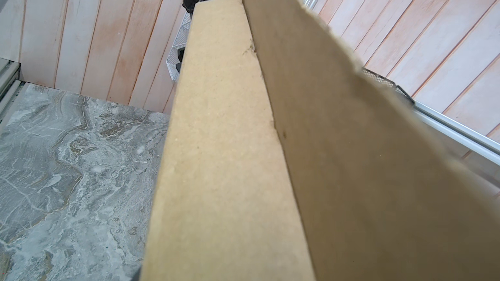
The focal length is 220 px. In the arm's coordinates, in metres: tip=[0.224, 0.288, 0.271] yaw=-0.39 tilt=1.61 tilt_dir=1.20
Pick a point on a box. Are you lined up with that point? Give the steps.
Box: pixel (233, 166)
Spot straight below the gripper: (223, 245)
Gap right in the image ≈ -0.014 m (measured in the arm's xy plane; from this camera angle, the point appears right of the landing spot)
Gap up in the image ≈ 0.000 m
Image right, in the arm's axes = (cos(yaw), sin(yaw)) = (cos(-0.39), sin(-0.39)) = (0.925, -0.380)
Image up, in the arm's axes = (-sin(yaw), cos(yaw)) = (0.380, 0.925)
Move = gap right × image right + gap up × image up = -0.014 × (0.925, -0.380) + 0.000 × (0.380, 0.925) = (-0.013, 0.005) m
Target = tip + move = (0.224, 0.288) + (-0.013, 0.005) = (0.211, 0.293) m
Distance to move = √((-0.013)² + 0.005²) = 0.014 m
Lined up (within 0.02 m)? 0.014 < 0.02, so yes
